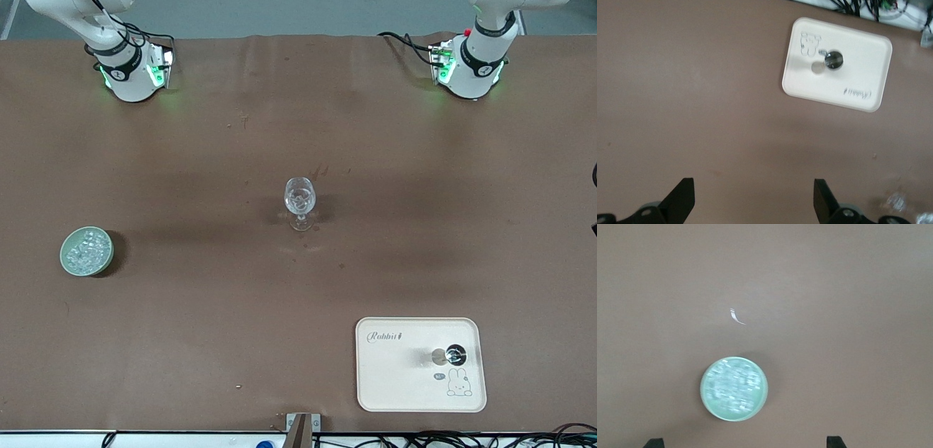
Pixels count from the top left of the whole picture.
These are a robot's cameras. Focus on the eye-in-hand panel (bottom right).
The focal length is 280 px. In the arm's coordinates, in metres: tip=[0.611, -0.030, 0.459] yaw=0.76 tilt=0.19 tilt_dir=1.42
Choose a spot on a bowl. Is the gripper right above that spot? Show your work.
Bowl: pixel (734, 388)
Going straight down, the gripper lands at: (728, 370)
Offset right in the picture: about 0.012 m
Offset up in the picture: about -0.042 m
Picture right, in the arm's axes = (cos(yaw), sin(yaw)) = (cos(0.76), sin(0.76)) = (0.725, 0.689)
Picture up, in the arm's axes = (-sin(yaw), cos(yaw)) = (-0.689, 0.725)
Move = offset right * picture right + offset up * picture up = 0.012 * (0.725, 0.689) + (-0.042) * (-0.689, 0.725) = (0.038, -0.022) m
Goal = tip + move = (0.611, -0.030) + (0.038, -0.022) = (0.649, -0.052) m
Length of the move = sqrt(0.038^2 + (-0.022)^2) = 0.044 m
Lined up (within 0.02 m)? 0.044 >= 0.02, so no
